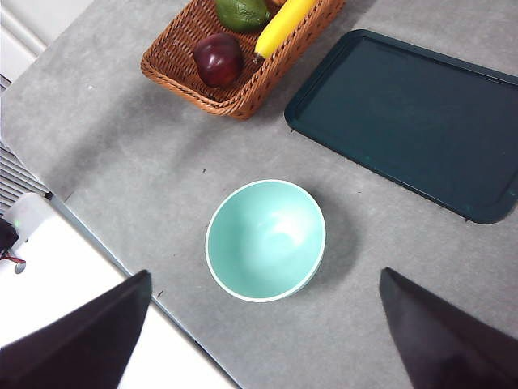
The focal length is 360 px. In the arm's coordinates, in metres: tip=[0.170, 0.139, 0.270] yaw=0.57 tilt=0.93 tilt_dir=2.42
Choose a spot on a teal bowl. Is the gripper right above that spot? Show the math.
Teal bowl: at (266, 240)
Spot straight below the gripper: (358, 355)
Gap right in the picture ≈ -0.083 m
Gap up in the picture ≈ 0.116 m
Picture right, in the arm's axes = (cos(yaw), sin(yaw)) = (cos(0.57), sin(0.57)) = (0.842, 0.540)
Picture up, in the arm's axes = (-sin(yaw), cos(yaw)) = (-0.540, 0.842)
Move = gap right · picture right + gap up · picture up = -0.083 · (0.842, 0.540) + 0.116 · (-0.540, 0.842) = (-0.133, 0.053) m
Target = tip + move = (0.170, 0.139) + (-0.133, 0.053) = (0.037, 0.192) m
Distance to move = √((-0.133)² + 0.053²) = 0.143 m
Lined up (within 0.02 m)? 0.143 ≥ 0.02, so no
